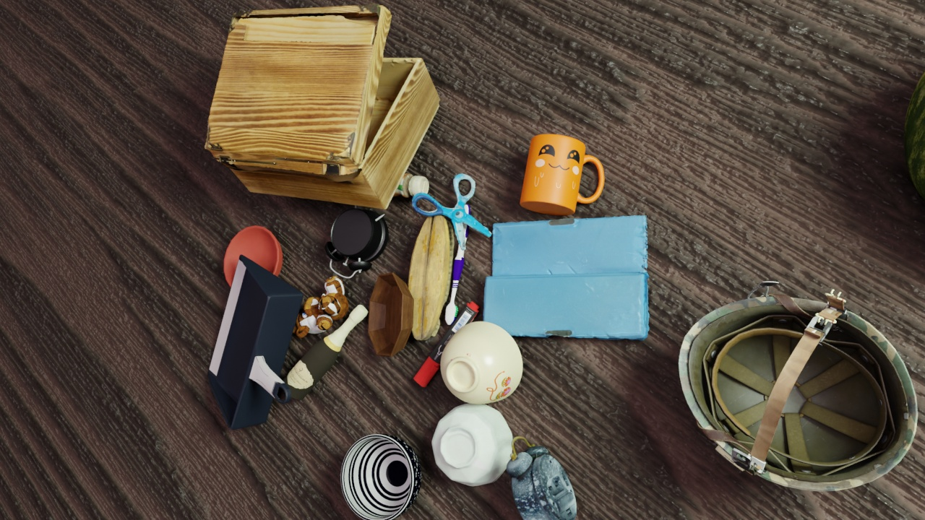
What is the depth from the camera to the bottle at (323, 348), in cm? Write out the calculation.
Opposite edges: (365, 307), (291, 395)
Physical size parallel to the image plane ≈ 18.4 cm
Apparent size = √((365 - 291)² + (395 - 307)²) = 115 px
Focal length ≈ 660 px
Depth = focal length × physical size / apparent size = 660 × 18.4 / 115 = 105.6 cm
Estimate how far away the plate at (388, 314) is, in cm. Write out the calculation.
Opposite edges: (391, 272), (389, 356)
Physical size parallel to the image plane ≈ 12.7 cm
Apparent size = √((391 - 389)² + (356 - 272)²) = 84 px
Depth = focal length × physical size / apparent size = 660 × 12.7 / 84 = 99.8 cm
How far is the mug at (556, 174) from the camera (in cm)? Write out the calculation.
Opposite edges: (524, 175), (604, 175)
Physical size parallel to the image plane ≈ 11.3 cm
Apparent size = 604 - 524 = 80 px
Depth = focal length × physical size / apparent size = 660 × 11.3 / 80 = 93.2 cm
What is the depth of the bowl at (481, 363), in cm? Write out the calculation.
Opposite edges: (440, 362), (522, 362)
Physical size parallel to the image plane ≈ 11.5 cm
Apparent size = 522 - 440 = 82 px
Depth = focal length × physical size / apparent size = 660 × 11.5 / 82 = 92.6 cm
